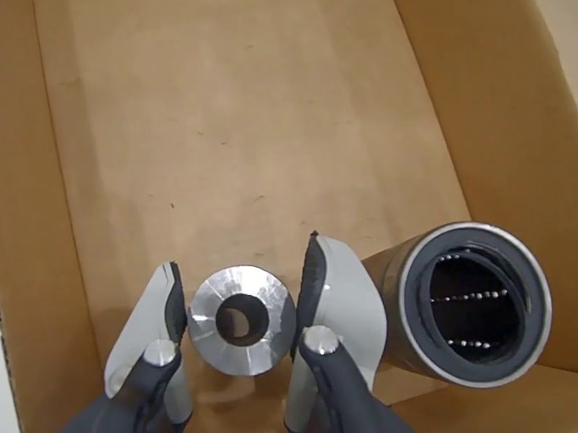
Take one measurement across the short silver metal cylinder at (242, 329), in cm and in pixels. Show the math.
True size ≈ 3.6 cm
Edges: (242, 265), (242, 376)
Size in the image = 376 - 265 = 111 px
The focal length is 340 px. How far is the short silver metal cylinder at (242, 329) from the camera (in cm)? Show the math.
Distance from the camera = focal length * true size / size in the image = 340 * 3.6 / 111 = 11.0 cm
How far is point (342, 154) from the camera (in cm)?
18.0
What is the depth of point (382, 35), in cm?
19.0
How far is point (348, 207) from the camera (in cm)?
17.7
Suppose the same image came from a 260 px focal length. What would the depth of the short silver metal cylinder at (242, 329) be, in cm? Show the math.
Distance from the camera = focal length * true size / size in the image = 260 * 3.6 / 111 = 8.4 cm
